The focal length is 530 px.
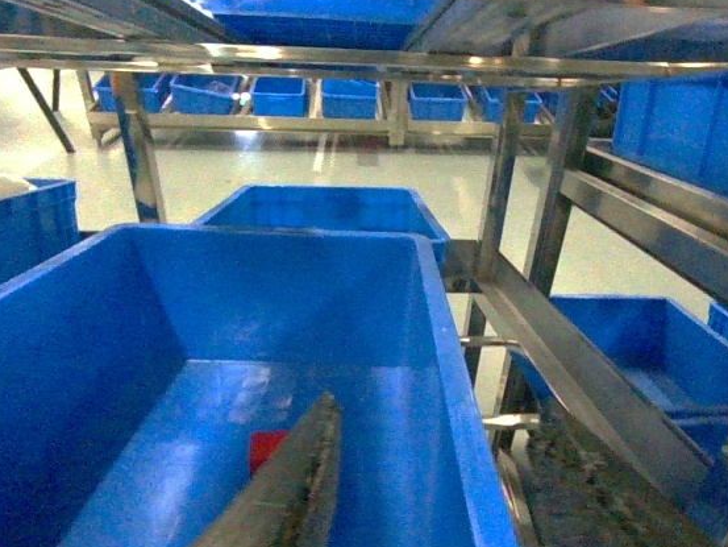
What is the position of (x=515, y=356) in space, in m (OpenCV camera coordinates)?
(0.239, 0.131, 0.821)

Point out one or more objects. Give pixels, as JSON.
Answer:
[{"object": "block", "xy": [265, 447]}]

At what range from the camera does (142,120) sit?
3.027 ft

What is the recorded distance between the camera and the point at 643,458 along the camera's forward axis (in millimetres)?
493

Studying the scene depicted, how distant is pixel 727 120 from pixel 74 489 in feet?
2.921

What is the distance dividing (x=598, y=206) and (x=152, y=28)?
2.146 feet

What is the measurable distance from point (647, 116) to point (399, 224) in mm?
471

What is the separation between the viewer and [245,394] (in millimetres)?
586

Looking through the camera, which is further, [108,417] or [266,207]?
[266,207]

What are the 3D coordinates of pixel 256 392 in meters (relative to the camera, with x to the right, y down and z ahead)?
(-0.119, 0.133, 0.592)

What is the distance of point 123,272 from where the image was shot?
1.921ft

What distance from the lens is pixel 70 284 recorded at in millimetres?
493

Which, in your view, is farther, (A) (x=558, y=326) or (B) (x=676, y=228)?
(A) (x=558, y=326)

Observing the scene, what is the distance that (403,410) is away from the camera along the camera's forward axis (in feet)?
1.841

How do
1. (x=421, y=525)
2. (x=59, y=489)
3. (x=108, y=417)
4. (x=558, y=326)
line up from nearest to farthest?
1. (x=421, y=525)
2. (x=59, y=489)
3. (x=108, y=417)
4. (x=558, y=326)

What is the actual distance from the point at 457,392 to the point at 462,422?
0.098ft

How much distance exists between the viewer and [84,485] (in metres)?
0.450

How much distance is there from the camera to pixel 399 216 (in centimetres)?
100.6
